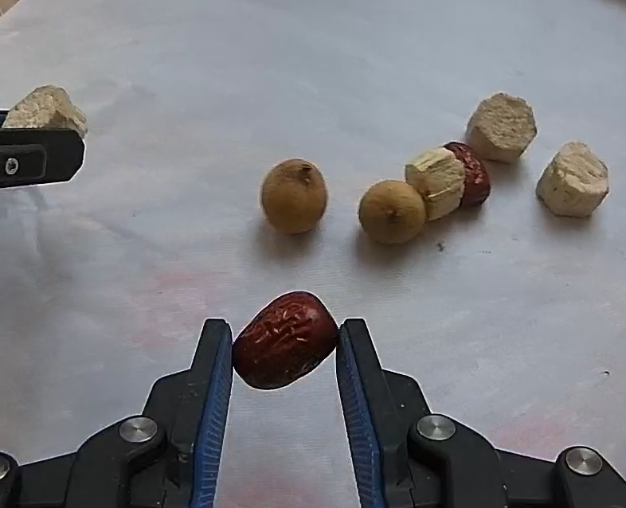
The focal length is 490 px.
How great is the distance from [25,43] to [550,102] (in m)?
0.349

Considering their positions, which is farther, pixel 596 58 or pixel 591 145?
pixel 596 58

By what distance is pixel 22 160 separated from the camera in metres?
0.130

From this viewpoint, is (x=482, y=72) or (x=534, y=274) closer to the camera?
(x=534, y=274)

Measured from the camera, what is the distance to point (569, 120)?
0.215 metres

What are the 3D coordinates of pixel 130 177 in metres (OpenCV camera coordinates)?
(-0.086, -0.035, 0.218)

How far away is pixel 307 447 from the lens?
0.158 metres

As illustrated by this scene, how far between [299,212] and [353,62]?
0.108 meters

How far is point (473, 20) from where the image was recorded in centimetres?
25.6

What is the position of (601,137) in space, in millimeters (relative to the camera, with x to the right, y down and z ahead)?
(144, -54, 209)

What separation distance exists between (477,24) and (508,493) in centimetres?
26.0

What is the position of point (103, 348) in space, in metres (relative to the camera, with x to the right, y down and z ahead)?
(-0.082, 0.039, 0.179)

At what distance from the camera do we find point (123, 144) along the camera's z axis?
0.754 feet

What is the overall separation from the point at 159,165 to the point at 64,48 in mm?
148

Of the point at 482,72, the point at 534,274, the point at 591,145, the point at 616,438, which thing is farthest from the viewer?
the point at 482,72

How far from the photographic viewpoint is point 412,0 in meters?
0.269

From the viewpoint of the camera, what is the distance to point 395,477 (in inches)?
2.89

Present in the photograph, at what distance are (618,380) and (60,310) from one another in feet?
0.740

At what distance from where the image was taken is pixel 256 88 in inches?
9.46

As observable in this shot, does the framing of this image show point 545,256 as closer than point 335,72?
Yes

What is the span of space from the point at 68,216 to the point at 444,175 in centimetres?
16.8

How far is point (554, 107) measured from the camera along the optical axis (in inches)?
8.66

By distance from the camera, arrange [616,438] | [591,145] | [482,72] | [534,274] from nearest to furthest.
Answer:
[616,438], [534,274], [591,145], [482,72]
